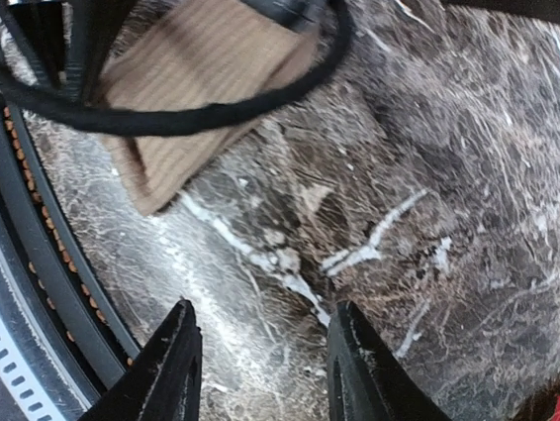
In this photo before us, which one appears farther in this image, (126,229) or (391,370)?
(126,229)

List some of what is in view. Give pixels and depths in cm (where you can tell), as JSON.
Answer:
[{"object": "bare marble", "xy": [262, 378], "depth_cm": 17.2}, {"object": "tan sock", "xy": [193, 91], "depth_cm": 16.4}, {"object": "black cable", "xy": [203, 116]}]

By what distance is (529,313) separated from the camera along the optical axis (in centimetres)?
17.5

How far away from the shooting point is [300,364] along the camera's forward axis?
0.172m

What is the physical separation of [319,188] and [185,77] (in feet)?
0.297

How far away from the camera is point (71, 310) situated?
0.552 ft

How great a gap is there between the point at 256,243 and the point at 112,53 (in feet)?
0.454

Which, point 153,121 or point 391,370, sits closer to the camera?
point 391,370

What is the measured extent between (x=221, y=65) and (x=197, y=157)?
0.161 ft

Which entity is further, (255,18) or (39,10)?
(255,18)

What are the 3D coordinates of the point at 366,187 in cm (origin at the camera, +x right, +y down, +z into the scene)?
(4.5, -1.2, 17.1)

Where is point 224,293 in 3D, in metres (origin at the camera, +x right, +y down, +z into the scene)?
(-0.029, 0.043, 0.171)

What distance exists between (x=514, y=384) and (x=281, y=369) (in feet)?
0.542

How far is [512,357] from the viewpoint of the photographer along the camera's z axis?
0.573 ft

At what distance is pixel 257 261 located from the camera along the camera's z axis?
0.560 feet

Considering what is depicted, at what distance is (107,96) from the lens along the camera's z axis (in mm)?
163

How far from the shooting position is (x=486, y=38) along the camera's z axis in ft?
0.564

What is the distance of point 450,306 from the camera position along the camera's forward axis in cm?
17.3
